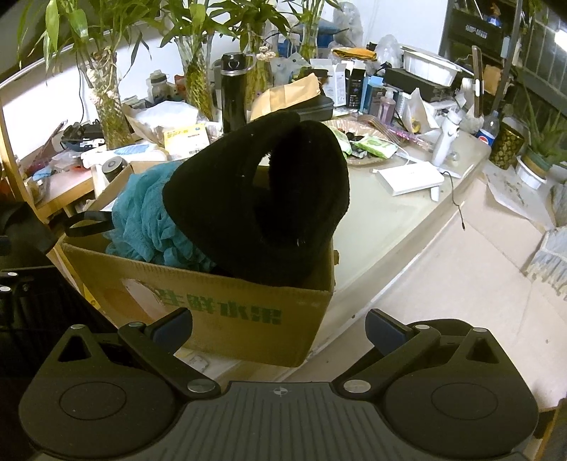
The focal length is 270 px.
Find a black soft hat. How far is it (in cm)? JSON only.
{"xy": [235, 226], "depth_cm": 14.8}
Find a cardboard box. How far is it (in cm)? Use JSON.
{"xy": [241, 319], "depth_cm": 22.0}
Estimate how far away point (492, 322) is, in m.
0.825
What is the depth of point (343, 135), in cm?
63.6
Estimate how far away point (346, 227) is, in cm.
47.7
